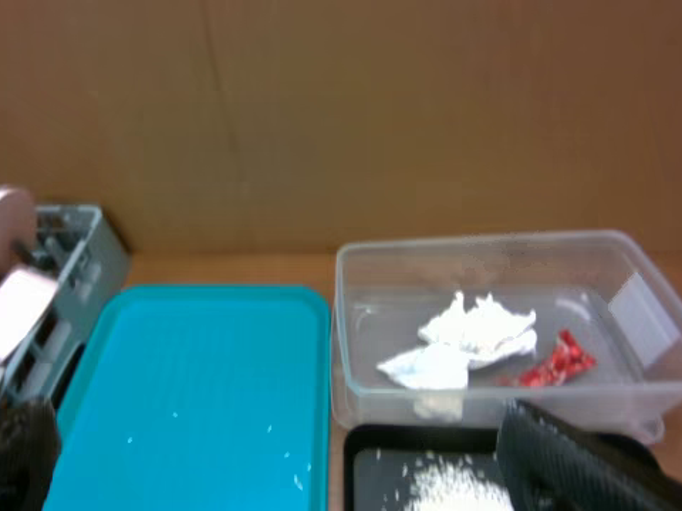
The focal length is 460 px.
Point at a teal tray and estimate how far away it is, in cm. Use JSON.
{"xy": [196, 409], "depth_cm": 51.9}
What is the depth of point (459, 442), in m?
0.442
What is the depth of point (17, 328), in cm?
49.6
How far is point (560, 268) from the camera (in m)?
0.535
